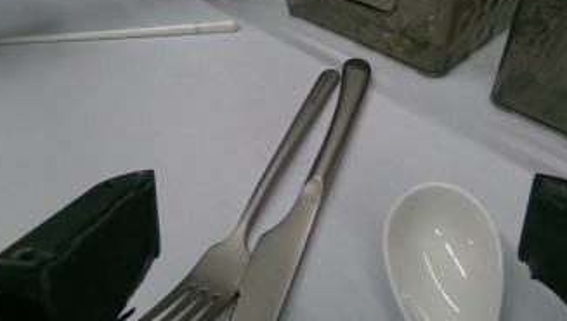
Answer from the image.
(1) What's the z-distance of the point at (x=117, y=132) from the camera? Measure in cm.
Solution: 23.6
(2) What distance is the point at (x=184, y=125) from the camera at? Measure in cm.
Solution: 23.0
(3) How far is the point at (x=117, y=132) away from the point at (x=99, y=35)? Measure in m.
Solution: 0.146
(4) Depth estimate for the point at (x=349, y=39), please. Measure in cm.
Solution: 26.8
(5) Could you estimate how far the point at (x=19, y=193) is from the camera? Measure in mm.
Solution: 213
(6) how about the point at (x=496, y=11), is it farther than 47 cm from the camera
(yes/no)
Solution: No.
